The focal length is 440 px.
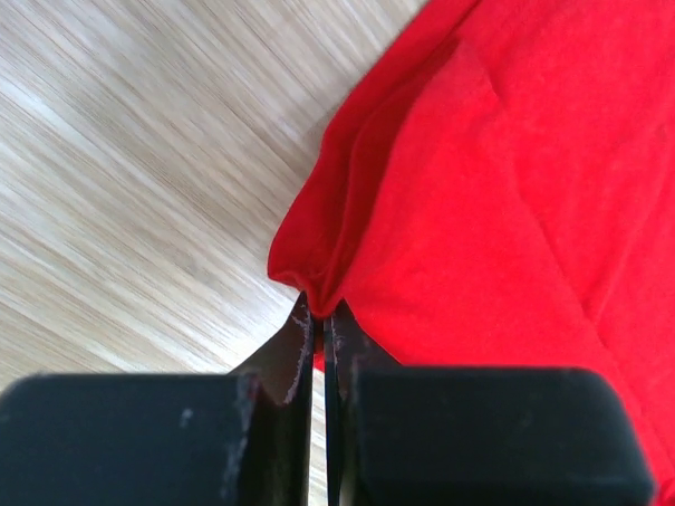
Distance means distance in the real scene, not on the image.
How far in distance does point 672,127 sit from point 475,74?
105 mm

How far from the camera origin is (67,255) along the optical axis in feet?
0.510

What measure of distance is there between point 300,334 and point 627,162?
18.1 centimetres

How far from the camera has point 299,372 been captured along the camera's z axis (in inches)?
3.23

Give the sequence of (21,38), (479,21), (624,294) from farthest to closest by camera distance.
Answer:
(624,294) > (479,21) > (21,38)

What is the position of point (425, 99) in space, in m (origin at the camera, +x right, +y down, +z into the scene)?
(0.033, -0.057, 0.162)

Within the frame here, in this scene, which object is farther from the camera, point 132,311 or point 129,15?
point 132,311

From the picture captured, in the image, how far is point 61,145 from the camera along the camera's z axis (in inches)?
5.60

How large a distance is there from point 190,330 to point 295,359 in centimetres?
10.4

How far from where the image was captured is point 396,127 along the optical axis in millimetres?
163

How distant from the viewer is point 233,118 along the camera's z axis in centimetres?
15.3

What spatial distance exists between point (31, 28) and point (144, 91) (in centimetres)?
3.4

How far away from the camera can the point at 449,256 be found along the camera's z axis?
19.3cm

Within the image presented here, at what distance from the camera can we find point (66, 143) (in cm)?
14.2

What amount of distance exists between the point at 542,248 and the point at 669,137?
0.250ft

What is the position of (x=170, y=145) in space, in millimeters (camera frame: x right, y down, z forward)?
(-58, -37, 151)

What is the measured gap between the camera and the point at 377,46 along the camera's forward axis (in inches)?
6.18

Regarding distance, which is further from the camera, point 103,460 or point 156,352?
point 156,352

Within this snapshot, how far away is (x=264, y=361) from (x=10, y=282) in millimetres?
122

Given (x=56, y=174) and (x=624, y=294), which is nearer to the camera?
(x=56, y=174)

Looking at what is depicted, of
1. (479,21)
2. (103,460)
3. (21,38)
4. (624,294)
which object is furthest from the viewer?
(624,294)

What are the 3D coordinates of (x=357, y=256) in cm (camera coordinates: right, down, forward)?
(0.8, 0.1, 17.2)

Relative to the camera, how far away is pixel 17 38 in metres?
0.129
